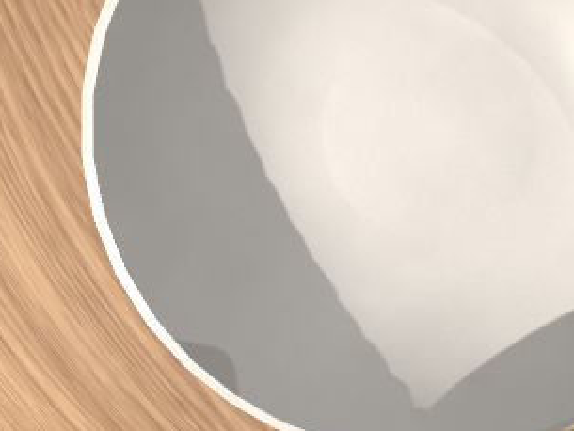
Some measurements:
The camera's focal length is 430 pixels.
Question: Is it the bowl located at (x=420, y=128) or pixel (x=31, y=251) that's closer to the camera?
Answer: The bowl located at (x=420, y=128)

Question: So how far is the bowl located at (x=420, y=128) from pixel (x=98, y=0)?
Answer: 0.106 metres

Question: What's the distance to pixel (x=305, y=157) from the camera position?
Answer: 0.111 metres

Question: Of pixel (x=524, y=236) and pixel (x=31, y=104), which has the smaller depth?
Answer: Pixel (x=524, y=236)

Question: Could you estimate how far pixel (x=98, y=0) is from the camera?
Answer: 0.116 metres

Question: what is distance between pixel (x=305, y=157) and pixel (x=524, y=236)
Answer: 0.064 metres

